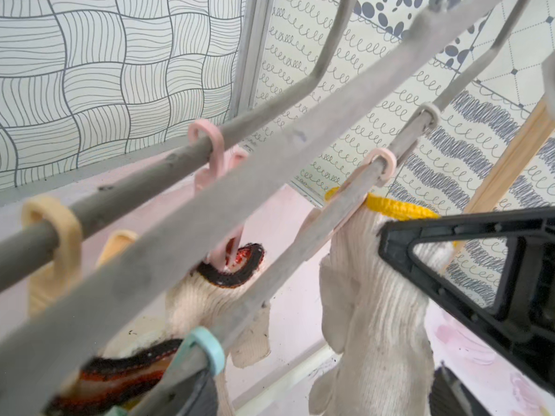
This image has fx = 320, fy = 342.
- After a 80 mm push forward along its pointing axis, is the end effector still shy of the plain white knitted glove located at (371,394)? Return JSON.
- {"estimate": false}
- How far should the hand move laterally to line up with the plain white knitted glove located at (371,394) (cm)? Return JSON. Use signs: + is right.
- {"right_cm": 2}
